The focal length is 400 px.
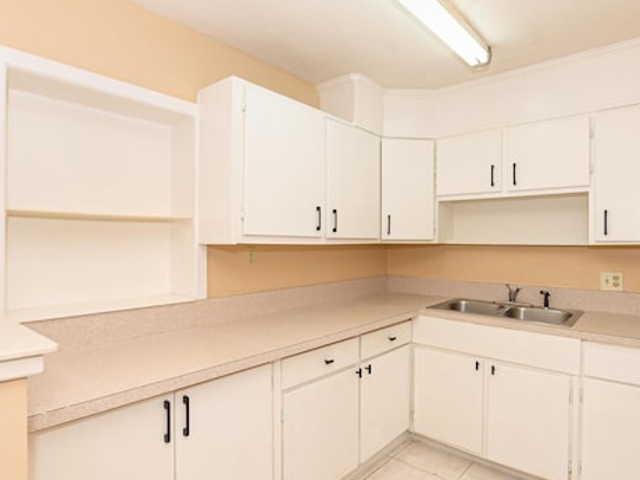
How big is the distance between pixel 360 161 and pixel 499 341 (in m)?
1.41

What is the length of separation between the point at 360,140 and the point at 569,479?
2.27 meters

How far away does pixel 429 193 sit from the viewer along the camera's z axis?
114 inches

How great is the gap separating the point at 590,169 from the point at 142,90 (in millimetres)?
2426

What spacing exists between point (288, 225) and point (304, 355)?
695mm

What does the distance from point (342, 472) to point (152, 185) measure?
1.79 metres

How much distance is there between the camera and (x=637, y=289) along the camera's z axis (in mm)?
2362

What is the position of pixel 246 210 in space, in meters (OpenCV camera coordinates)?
(-0.36, -0.14, 1.95)

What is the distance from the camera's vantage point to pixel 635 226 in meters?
2.13

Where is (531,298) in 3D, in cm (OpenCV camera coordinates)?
(148, 42, 275)

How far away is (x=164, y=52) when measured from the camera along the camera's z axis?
1999 mm

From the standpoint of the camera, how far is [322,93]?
283cm

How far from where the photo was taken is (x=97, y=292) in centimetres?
188

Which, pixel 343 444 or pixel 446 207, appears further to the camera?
pixel 446 207

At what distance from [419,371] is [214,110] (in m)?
1.99

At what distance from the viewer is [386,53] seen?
7.70 ft

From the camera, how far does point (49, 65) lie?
5.25 feet

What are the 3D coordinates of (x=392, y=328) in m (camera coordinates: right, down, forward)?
(0.45, 0.55, 2.44)

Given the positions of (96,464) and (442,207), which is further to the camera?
(442,207)

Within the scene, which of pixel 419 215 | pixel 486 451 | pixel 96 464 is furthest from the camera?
pixel 419 215

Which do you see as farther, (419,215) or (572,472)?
(419,215)

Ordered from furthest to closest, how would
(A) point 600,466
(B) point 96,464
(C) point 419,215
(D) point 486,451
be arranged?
(C) point 419,215 → (D) point 486,451 → (A) point 600,466 → (B) point 96,464

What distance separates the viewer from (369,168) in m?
2.77
